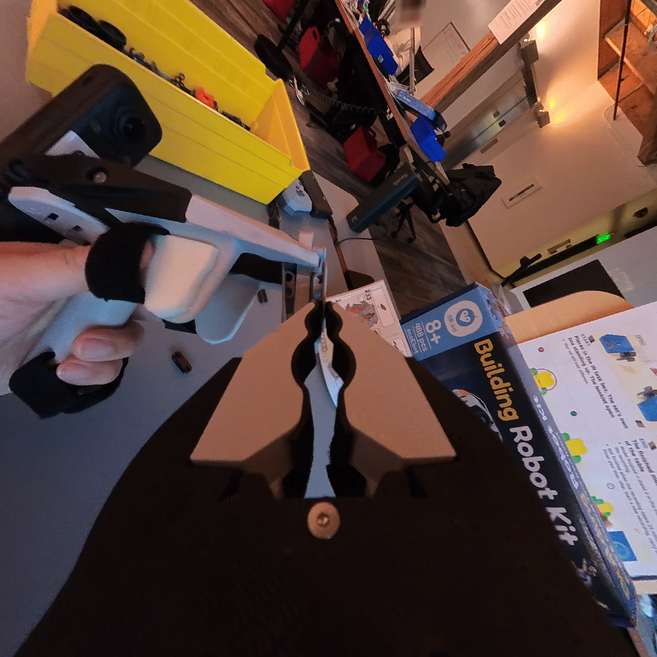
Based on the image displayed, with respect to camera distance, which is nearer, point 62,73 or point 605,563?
point 605,563

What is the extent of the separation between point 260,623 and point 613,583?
35.4cm

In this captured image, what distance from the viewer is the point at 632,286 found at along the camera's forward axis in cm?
320.2

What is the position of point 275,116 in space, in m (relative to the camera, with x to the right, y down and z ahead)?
(-0.092, -0.371, 0.482)

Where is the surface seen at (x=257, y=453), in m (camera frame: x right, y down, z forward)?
(-0.017, 0.030, 0.065)

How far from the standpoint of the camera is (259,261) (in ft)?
0.57

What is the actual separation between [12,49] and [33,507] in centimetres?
44.2

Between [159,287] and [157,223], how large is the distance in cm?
3.1

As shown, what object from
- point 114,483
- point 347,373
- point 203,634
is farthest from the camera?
point 114,483

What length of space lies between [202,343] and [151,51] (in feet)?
1.47

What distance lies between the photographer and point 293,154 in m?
0.44

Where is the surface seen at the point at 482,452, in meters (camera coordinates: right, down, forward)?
(0.037, 0.030, 0.066)

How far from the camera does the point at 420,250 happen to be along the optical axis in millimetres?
3424

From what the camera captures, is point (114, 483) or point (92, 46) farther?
point (92, 46)

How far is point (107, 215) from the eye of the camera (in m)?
0.13

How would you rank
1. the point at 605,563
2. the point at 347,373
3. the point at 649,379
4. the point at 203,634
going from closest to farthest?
the point at 203,634 → the point at 347,373 → the point at 605,563 → the point at 649,379

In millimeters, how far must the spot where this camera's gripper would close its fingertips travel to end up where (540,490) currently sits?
293

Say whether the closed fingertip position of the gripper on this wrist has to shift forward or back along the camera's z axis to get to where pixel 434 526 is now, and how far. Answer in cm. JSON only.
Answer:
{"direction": "back", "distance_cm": 10.4}

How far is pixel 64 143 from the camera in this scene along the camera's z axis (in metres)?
0.15

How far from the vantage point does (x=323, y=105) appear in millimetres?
2997

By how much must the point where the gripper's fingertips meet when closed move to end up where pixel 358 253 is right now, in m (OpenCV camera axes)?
(0.072, -0.165, 0.498)

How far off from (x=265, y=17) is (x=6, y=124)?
4.09 metres

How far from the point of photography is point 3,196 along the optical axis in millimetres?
137

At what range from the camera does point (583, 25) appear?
434.2 centimetres

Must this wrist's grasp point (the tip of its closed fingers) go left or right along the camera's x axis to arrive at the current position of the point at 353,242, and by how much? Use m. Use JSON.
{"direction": "right", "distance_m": 0.062}

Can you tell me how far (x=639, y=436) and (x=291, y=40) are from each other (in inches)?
170.16

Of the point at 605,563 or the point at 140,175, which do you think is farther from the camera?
the point at 605,563
